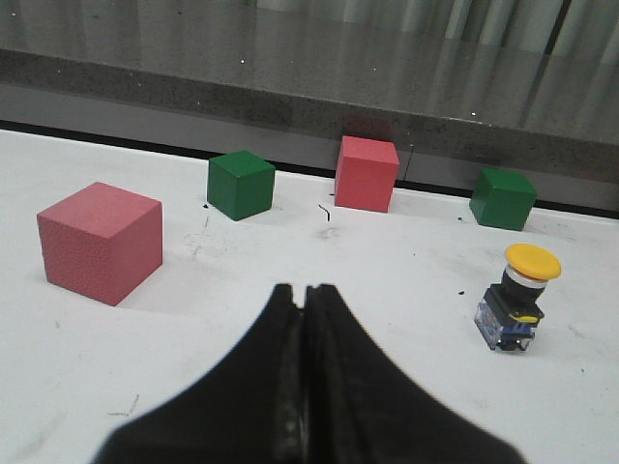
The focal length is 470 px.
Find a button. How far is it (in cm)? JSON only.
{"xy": [517, 295], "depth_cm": 34.2}
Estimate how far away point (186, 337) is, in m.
0.323
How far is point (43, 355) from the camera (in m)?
0.294
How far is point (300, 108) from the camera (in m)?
0.538
